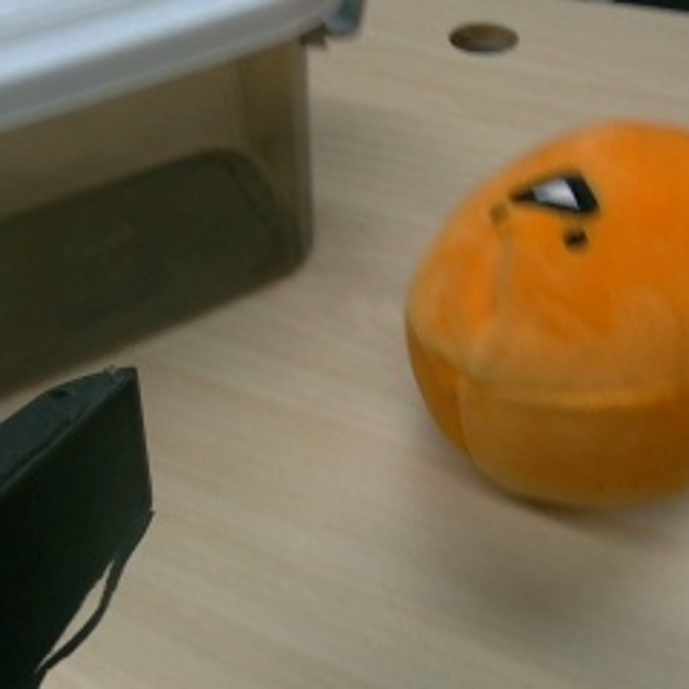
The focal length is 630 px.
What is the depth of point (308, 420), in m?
0.251
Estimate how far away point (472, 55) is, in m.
0.431
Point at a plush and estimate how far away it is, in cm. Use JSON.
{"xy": [630, 314], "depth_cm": 15.2}
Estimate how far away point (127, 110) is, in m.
0.210
